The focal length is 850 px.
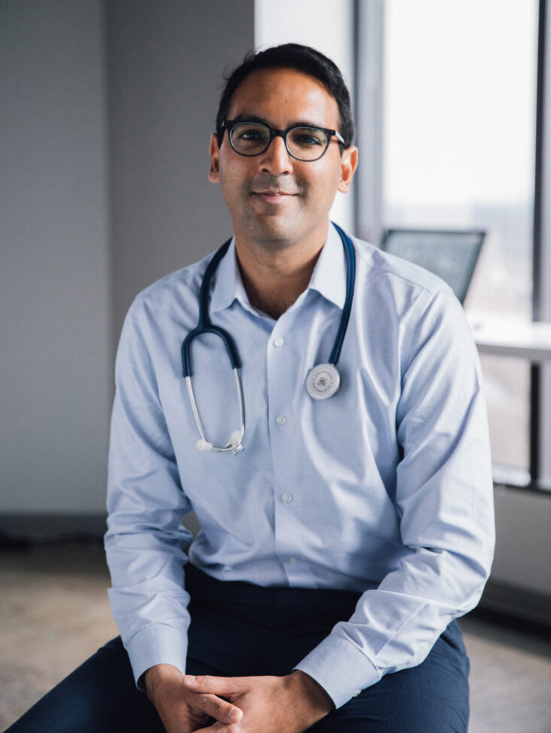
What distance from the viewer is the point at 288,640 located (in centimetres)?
127

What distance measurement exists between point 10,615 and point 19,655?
27 cm

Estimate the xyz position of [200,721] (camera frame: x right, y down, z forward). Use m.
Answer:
(-0.10, 0.48, 1.15)

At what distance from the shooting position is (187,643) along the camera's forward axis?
1289mm

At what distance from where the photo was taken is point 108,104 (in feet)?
9.76

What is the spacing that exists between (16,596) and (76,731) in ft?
5.42

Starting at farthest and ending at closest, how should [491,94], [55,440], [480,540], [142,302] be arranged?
[55,440], [491,94], [142,302], [480,540]

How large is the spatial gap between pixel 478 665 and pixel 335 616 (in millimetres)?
1116

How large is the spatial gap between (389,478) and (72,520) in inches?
81.7

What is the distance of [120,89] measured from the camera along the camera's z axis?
290 centimetres

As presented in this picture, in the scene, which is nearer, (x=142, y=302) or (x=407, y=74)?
(x=142, y=302)

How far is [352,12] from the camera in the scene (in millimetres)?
2713

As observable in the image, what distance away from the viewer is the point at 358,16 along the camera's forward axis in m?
2.70

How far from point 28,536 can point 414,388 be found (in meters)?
2.26

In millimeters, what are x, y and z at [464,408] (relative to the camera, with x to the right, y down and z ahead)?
(280, 62, 1260)

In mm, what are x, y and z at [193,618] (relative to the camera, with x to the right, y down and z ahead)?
(-131, 403, 1350)

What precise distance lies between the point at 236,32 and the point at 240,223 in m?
1.39

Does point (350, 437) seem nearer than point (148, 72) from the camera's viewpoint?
Yes

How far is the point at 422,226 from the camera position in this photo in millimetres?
2782

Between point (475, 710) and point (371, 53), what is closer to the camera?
point (475, 710)

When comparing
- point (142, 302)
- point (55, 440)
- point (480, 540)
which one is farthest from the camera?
point (55, 440)

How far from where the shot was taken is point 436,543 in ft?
3.93

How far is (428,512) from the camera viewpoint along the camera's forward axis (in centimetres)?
122
